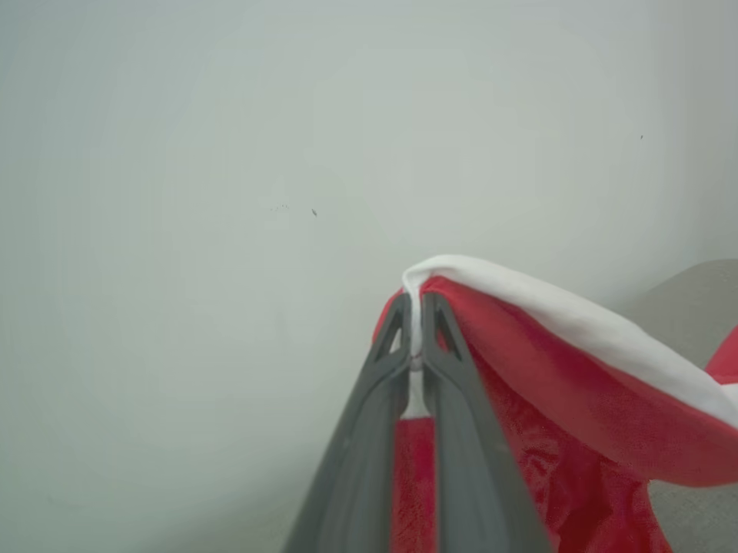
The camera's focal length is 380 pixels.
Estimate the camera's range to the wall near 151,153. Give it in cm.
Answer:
roughly 39 centimeters
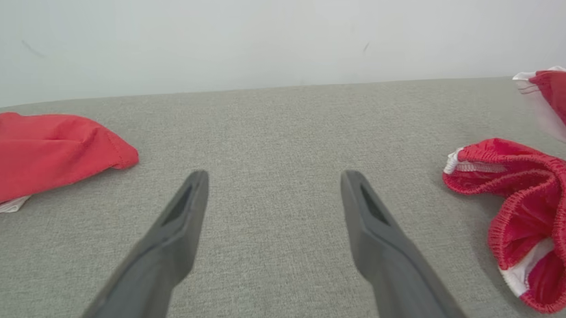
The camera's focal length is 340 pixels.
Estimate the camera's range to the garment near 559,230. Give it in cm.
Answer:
roughly 22 centimeters
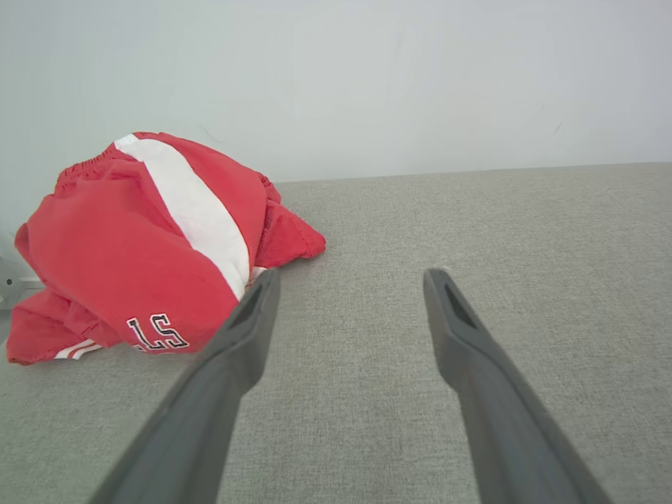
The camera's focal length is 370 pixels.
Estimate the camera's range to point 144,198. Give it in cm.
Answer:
roughly 26 centimeters
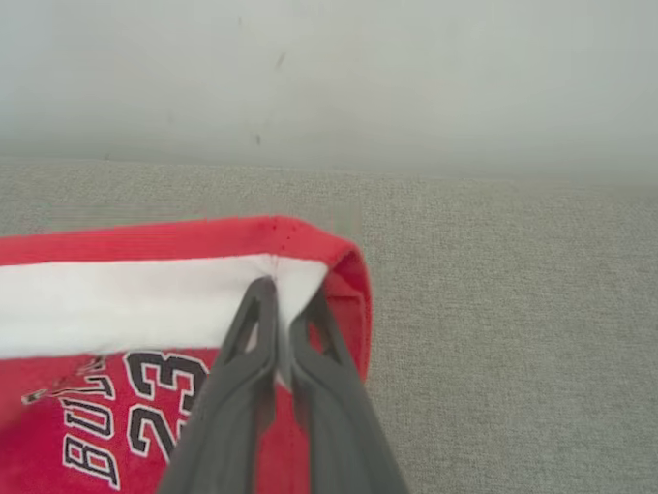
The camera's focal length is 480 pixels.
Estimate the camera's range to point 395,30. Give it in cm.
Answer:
roughly 37 centimeters
